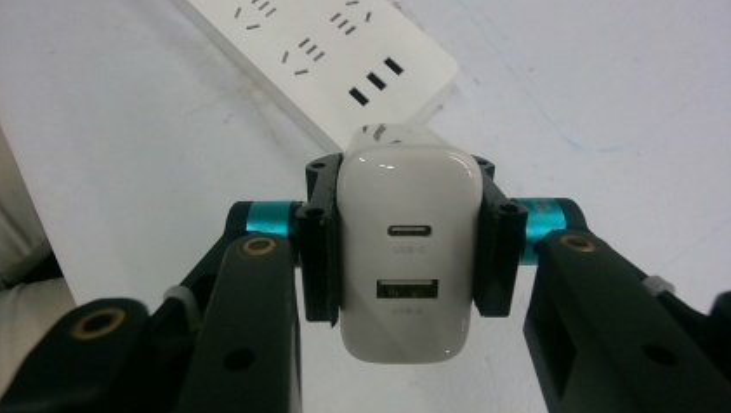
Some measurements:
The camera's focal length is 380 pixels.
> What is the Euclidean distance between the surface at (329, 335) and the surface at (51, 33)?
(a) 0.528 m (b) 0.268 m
b
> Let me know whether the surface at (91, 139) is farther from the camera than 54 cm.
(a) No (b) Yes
a
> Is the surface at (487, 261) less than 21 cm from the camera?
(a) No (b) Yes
b
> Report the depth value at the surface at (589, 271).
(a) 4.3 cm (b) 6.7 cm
b
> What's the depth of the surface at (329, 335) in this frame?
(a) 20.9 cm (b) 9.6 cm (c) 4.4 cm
a
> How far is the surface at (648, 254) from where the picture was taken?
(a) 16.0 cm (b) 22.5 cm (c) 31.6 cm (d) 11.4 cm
b
